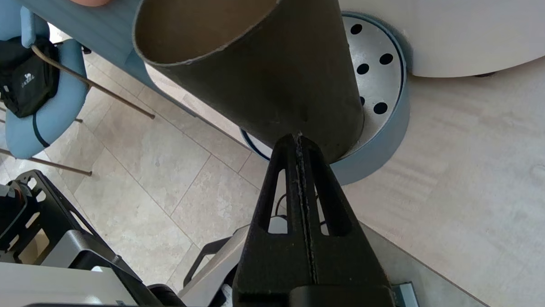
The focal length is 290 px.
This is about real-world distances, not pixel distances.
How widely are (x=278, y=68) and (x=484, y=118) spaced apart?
167 millimetres

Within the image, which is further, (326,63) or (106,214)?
(106,214)

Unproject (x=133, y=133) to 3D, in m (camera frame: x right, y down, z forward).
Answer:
(-0.787, -0.113, 1.632)

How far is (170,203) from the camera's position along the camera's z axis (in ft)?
4.37

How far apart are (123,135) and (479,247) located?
180.6 cm

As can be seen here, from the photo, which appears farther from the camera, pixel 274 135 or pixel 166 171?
pixel 166 171

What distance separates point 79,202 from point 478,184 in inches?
76.85

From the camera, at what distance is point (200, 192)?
50.16 inches

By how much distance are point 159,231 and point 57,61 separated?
0.89 m

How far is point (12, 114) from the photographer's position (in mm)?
1332

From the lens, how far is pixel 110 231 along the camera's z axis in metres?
1.46

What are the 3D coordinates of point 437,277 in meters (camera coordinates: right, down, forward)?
(0.102, 0.077, 0.180)

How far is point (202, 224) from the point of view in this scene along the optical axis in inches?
47.74

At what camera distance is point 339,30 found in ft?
0.36

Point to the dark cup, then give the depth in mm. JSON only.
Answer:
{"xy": [253, 66], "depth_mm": 93}

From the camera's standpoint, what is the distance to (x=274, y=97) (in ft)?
0.36

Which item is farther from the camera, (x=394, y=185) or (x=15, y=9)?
(x=15, y=9)

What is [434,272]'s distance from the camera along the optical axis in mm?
180

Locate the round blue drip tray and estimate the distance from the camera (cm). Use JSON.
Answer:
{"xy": [386, 125], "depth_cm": 16.9}
